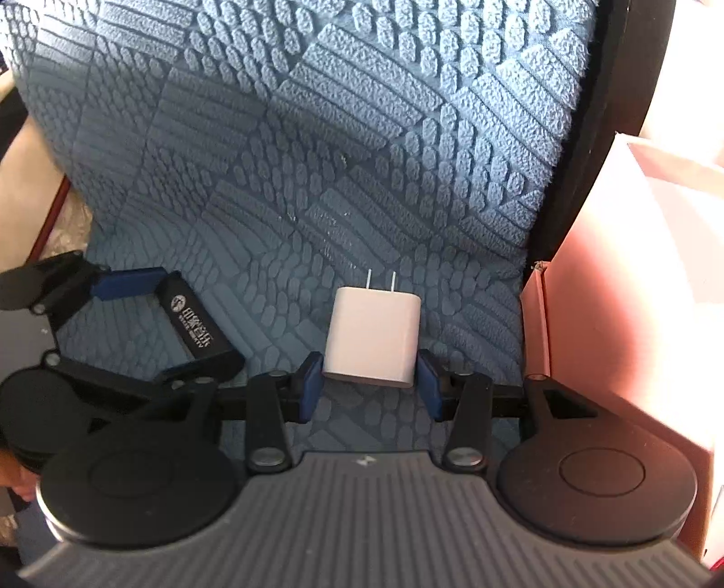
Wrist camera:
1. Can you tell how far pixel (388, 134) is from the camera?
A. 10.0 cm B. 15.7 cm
B
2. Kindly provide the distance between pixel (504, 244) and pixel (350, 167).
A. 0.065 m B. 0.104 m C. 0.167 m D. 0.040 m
B
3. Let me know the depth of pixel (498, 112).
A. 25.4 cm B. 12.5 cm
B
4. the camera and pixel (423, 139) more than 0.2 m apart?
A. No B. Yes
A
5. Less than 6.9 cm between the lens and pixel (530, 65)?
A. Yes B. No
B
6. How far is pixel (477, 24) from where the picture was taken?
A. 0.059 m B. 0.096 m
B
